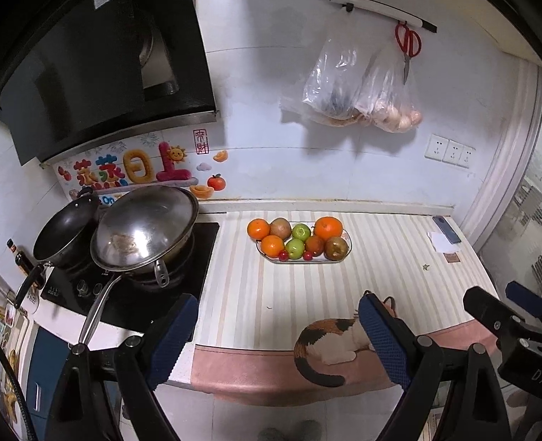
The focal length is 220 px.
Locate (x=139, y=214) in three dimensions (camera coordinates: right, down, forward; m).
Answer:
(-0.306, -0.018, 0.441)

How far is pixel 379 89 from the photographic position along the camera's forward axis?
15.58 inches

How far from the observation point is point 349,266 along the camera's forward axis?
0.565 meters

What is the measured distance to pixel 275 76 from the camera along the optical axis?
467 millimetres

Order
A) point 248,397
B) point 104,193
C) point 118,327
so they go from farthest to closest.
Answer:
point 104,193 → point 118,327 → point 248,397

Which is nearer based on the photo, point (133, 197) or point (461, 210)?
point (133, 197)

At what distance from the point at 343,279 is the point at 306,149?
0.380 metres

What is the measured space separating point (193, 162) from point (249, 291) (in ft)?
1.397

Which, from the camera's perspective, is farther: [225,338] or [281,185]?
[281,185]

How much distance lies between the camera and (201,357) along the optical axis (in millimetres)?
382

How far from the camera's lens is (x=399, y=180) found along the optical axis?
660 millimetres

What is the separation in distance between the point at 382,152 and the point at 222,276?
603 millimetres

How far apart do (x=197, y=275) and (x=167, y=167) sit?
0.367 m

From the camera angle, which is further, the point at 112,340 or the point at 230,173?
the point at 230,173

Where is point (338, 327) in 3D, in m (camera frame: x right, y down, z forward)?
(0.152, 0.241, 0.432)

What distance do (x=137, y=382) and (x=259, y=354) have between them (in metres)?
0.414

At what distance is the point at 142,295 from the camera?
48.5 centimetres

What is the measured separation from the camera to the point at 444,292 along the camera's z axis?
1.529 feet

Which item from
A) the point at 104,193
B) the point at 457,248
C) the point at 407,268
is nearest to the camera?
the point at 407,268

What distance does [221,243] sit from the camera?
63.8 centimetres

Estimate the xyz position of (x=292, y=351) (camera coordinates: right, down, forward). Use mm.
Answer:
(45, 274, 396)

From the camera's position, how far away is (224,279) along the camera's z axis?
1.778ft

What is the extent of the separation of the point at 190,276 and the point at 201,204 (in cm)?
28.2
